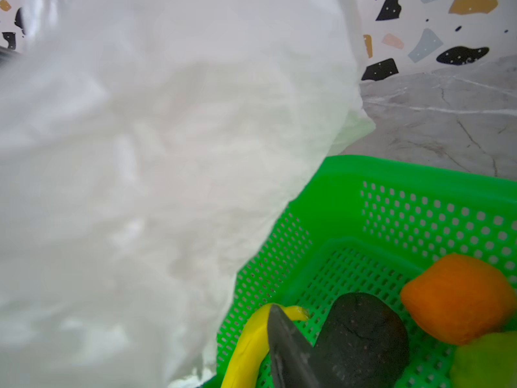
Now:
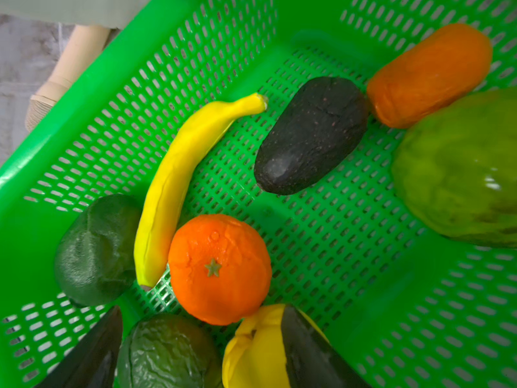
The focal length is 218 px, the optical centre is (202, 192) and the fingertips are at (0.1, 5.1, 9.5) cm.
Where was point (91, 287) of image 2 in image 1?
out of view
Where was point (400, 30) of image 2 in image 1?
[417, 244]
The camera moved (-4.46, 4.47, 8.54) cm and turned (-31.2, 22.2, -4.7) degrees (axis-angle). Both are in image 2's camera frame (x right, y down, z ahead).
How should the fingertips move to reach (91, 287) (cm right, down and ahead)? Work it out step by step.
Same point in image 1: out of view, so can't triangulate
Depth ≈ 15.3 cm
Right of the camera ≈ -7.8 cm
Down from the camera ≈ 6.2 cm
Offset = (right, down, depth) - fingertips = (-7.8, 6.2, 15.3) - (0.1, 5.1, 9.5) = (-7.9, 1.1, 5.8) cm
Between the fingers? no
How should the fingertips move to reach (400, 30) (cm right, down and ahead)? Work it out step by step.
Same point in image 1: (417, 244)
Lens distortion: small
Corrected for the turn = (417, 244) rotated by (31.2, -22.2, 4.7) degrees = (293, 134)
Shift in x = 293 - 400 = -107 px
Pixels from centre = 293 - 202 = 91 px
Depth = (focal length * move right - pixels from centre * move ahead) / shift = (218 * (-4.46) - 91 * 8.54) / (-107) = (-972.28 - 777.14) / (-107) = -1749.42 / (-107) = 16.3 cm
Right of the camera ≈ 14.9 cm
Down from the camera ≈ -11.3 cm
Offset = (right, down, depth) - fingertips = (14.9, -11.3, 16.3) - (0.1, 5.1, 9.5) = (14.8, -16.4, 6.8) cm
Between the fingers? no
